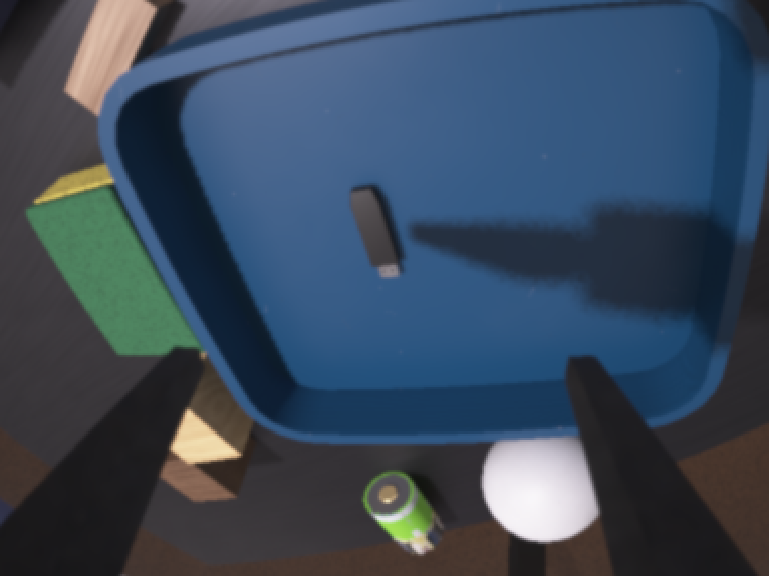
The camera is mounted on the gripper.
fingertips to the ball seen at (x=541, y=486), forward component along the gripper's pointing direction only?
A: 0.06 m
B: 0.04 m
A

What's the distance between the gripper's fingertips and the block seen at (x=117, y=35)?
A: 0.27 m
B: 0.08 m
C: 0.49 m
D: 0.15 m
D

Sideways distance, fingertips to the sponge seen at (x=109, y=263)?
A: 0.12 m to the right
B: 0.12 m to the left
B

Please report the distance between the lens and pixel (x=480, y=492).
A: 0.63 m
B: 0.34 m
B

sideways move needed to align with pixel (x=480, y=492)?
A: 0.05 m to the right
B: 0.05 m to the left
A

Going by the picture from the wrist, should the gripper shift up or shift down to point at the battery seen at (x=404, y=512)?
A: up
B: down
B

